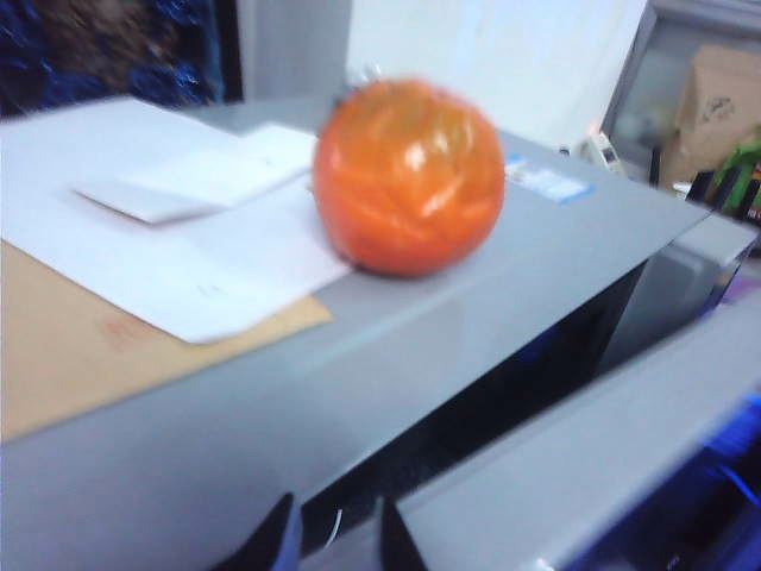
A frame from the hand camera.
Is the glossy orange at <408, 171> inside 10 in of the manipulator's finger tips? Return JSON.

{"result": true}

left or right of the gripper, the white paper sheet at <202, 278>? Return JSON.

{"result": "left"}

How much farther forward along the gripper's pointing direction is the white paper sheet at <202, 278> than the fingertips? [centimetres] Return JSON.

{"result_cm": 10.9}

